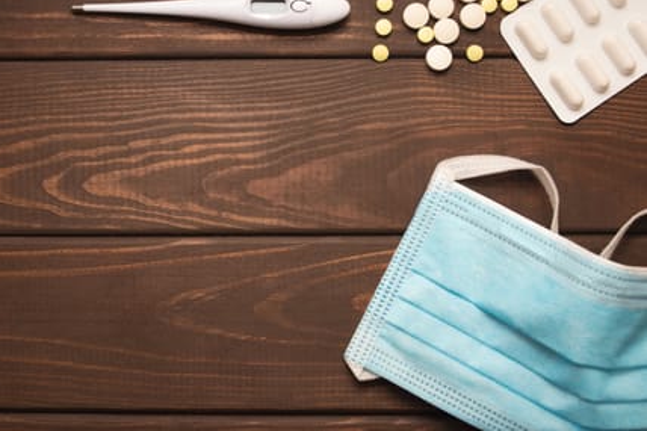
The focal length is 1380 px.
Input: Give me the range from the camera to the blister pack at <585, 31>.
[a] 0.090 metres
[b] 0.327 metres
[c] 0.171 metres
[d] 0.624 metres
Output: d
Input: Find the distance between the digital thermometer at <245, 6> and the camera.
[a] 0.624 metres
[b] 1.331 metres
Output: a
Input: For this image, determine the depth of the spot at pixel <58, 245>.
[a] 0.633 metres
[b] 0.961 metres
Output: a
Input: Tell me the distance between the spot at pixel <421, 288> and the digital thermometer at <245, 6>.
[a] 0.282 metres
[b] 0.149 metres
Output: b
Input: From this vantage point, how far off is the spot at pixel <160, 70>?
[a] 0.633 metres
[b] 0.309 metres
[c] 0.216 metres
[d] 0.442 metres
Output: a
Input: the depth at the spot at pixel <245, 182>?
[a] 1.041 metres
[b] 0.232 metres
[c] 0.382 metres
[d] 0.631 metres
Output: d
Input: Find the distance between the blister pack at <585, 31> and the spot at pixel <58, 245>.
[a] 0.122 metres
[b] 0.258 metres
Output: b
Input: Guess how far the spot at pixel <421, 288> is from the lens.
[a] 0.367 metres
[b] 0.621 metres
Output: b
